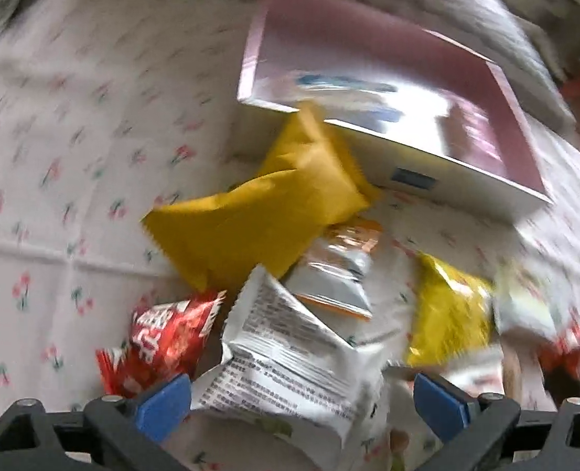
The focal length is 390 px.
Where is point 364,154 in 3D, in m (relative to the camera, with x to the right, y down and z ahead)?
(0.047, -0.053, 0.245)

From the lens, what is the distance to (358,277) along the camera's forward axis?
0.731 ft

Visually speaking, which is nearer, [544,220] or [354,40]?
[544,220]

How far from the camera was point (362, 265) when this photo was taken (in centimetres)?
22.5

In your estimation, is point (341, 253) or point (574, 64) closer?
point (341, 253)

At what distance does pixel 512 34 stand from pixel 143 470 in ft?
1.867

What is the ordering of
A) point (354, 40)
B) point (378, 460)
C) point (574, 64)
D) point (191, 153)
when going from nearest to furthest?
point (378, 460), point (191, 153), point (354, 40), point (574, 64)

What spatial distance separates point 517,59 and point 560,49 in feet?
5.950

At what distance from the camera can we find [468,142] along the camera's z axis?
0.302 m

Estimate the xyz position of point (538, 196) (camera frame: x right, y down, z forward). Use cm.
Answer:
(19.6, -3.6, 26.3)

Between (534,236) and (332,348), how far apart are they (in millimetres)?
252

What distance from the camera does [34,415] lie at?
0.246ft

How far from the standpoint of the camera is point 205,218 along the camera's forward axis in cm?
18.4

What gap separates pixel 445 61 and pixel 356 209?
0.878 feet

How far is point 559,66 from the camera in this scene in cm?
157.2

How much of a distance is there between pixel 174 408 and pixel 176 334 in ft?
0.163

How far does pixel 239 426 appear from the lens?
0.572 feet

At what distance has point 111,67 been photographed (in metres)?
0.270

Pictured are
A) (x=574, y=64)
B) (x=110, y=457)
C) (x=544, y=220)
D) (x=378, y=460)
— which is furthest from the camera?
(x=574, y=64)

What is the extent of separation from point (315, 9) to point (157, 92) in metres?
0.181

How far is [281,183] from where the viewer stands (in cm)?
19.0

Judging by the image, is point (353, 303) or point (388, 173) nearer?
point (353, 303)

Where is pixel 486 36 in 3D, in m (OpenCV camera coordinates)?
(0.233, -0.250, 0.386)
